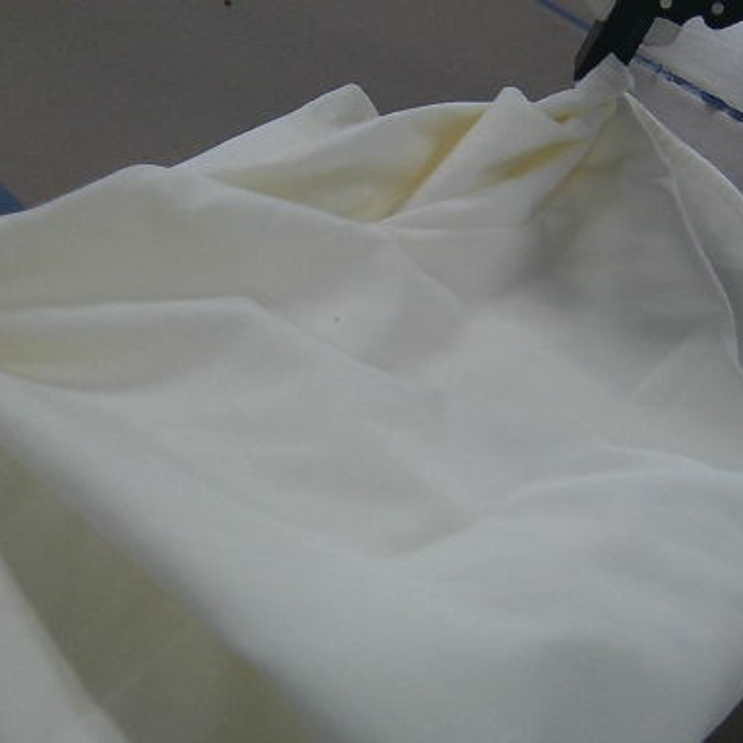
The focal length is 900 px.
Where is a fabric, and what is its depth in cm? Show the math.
Location: (353, 482)
Endpoints: (7, 216), (721, 718)
Apparent size = sqrt((721 - 7)^2 + (718 - 216)^2) = 873 px
Real size: about 22.7 cm
Distance = focal length * real size / apparent size = 900 * 22.7 / 873 = 23.4 cm
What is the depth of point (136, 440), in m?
0.228
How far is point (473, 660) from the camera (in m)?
0.179
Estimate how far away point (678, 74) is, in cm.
56.6
